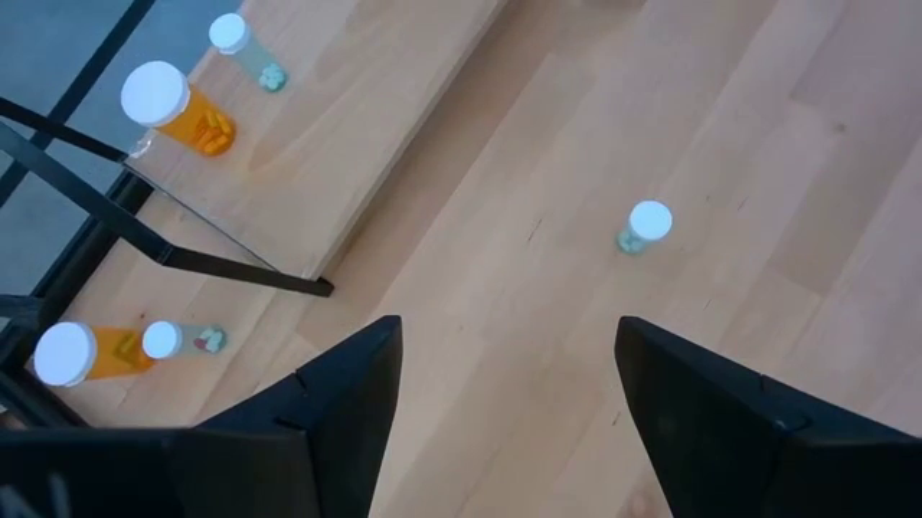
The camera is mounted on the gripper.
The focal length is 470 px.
Q: Facing the lens head-on, would the white cap at pixel column 65, row 350 be off to your right or left?
(A) left
(B) right
A: B
Q: Scanning this photo from bottom to top, which of the orange bottle at pixel column 164, row 102 or the white cap at pixel column 65, row 350 do you reach last?
(A) the white cap
(B) the orange bottle
A: B
